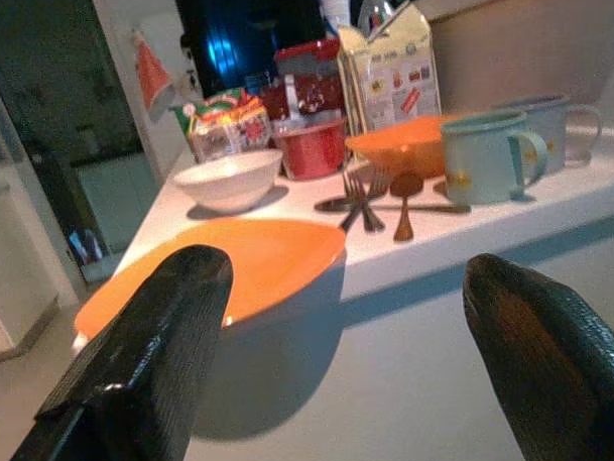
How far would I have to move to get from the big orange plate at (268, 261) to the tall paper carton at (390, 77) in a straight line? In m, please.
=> 0.424m
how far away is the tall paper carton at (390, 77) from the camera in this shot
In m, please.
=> 0.663m
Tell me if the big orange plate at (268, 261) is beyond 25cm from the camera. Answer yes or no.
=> Yes
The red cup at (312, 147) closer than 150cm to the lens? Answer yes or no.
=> Yes
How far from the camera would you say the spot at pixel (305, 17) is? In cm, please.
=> 85.4cm
